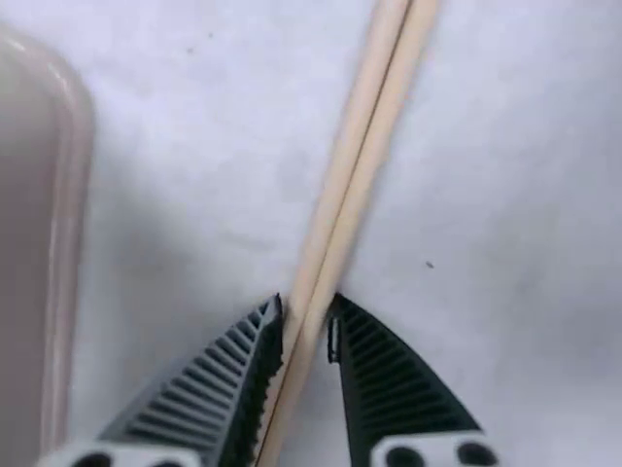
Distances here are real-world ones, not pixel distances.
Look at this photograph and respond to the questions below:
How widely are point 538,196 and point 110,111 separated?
0.105 m

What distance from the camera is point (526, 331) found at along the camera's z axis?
0.127m

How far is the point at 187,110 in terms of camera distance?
0.103 m

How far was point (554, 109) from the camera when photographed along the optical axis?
10.1 cm

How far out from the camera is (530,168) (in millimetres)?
107

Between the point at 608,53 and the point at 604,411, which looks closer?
the point at 608,53

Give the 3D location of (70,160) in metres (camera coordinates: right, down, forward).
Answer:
(-0.056, -0.016, 0.108)

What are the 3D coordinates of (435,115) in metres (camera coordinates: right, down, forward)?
(0.031, -0.026, 0.102)

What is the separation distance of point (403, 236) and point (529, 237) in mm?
32

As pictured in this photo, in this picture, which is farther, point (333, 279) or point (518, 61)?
point (333, 279)

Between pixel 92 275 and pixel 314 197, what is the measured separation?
0.213ft

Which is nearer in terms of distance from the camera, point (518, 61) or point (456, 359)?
point (518, 61)

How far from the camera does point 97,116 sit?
10.4cm

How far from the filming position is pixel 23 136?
0.105 metres

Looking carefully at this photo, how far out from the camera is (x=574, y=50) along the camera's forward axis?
9.5 centimetres

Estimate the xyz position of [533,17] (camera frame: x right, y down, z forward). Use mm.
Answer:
(49, -44, 93)

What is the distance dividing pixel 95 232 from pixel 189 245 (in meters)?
0.024

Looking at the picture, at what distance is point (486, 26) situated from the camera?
94 mm

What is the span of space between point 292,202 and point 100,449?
0.216 ft

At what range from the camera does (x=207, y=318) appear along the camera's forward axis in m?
0.128

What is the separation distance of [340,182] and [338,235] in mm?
15
